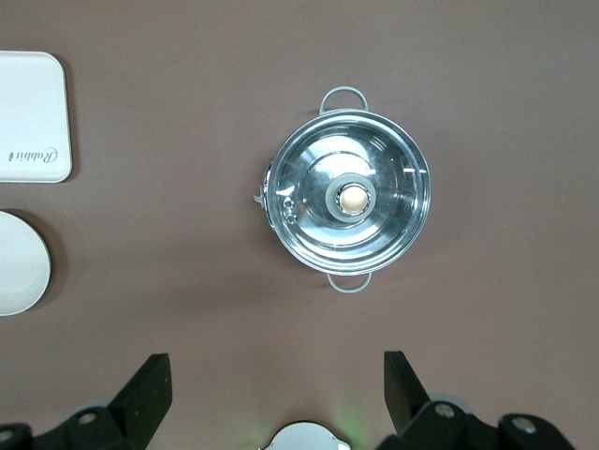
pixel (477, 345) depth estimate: 71.6 centimeters
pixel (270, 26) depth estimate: 61.5 centimeters
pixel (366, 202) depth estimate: 48.5 centimeters
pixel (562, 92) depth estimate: 63.7 centimeters
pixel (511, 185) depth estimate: 66.4 centimeters
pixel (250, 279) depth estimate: 68.7 centimeters
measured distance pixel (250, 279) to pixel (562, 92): 65.8 centimeters
